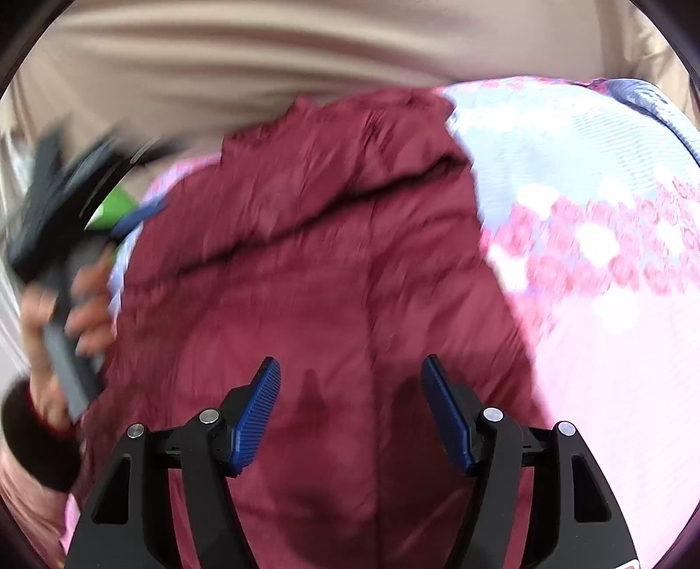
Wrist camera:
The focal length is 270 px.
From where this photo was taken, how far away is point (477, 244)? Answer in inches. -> about 7.3 in
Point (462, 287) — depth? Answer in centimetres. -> about 16.8 cm
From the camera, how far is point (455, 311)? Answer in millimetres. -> about 160 mm
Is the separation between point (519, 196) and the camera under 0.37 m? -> yes
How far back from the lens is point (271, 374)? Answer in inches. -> about 4.2 in
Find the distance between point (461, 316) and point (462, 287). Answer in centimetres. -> about 2.1 cm
